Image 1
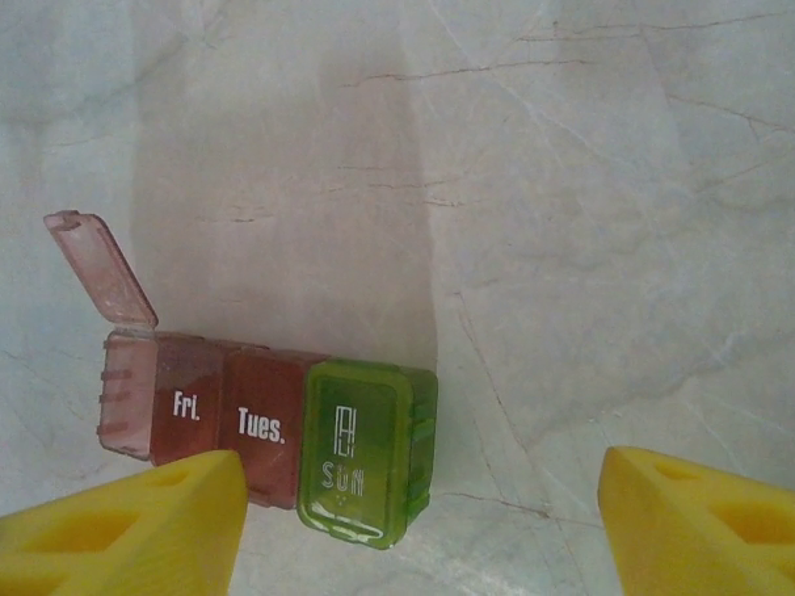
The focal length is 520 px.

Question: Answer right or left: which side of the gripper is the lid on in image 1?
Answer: left

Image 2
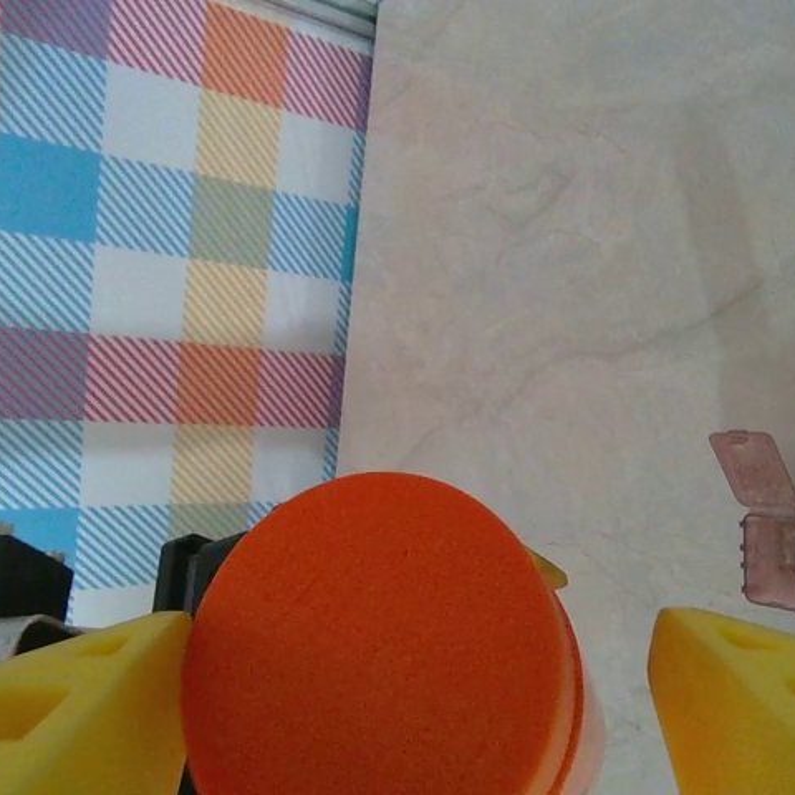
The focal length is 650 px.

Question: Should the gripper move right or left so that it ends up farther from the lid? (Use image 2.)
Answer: left

